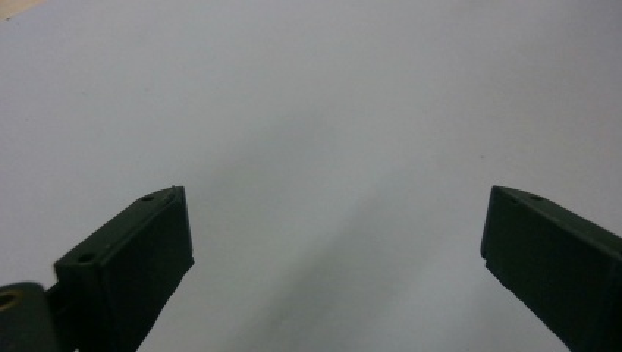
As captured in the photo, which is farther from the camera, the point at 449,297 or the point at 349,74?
the point at 349,74

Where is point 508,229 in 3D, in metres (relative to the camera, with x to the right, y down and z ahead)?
(0.054, 0.015, 0.085)

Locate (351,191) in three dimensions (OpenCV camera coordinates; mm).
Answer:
(23, 9, 179)

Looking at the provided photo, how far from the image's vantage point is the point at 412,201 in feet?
0.575

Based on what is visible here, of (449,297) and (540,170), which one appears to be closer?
(449,297)

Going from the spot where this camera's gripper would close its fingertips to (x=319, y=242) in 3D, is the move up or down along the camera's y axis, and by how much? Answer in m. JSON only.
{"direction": "down", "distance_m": 0.028}

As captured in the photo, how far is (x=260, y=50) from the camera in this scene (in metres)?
0.241

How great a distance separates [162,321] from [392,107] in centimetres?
17.9

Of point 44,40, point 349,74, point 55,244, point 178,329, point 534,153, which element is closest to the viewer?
point 178,329

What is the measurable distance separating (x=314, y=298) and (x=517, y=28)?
258 mm

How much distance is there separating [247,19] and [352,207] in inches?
7.34

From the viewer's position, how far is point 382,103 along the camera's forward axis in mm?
212

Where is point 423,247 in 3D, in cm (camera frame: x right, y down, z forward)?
(5.8, 3.7, 16.2)

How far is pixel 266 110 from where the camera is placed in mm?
211

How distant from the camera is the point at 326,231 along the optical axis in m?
0.168

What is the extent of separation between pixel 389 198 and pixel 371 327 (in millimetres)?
67

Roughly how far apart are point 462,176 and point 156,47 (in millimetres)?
240

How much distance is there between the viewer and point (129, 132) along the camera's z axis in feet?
0.669

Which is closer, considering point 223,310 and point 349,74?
point 223,310

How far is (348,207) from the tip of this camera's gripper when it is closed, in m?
0.064

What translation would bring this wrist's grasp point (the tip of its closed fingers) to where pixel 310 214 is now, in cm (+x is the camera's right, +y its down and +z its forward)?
(-1.0, 1.5, 6.0)

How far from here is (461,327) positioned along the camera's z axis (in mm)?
142

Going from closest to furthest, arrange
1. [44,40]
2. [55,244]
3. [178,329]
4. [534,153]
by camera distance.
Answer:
[178,329] < [55,244] < [534,153] < [44,40]

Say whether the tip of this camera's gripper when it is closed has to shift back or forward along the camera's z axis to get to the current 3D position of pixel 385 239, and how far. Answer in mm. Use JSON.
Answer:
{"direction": "forward", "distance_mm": 52}

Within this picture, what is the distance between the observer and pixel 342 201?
176mm

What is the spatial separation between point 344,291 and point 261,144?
9.9cm

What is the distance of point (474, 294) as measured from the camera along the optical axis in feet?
0.492
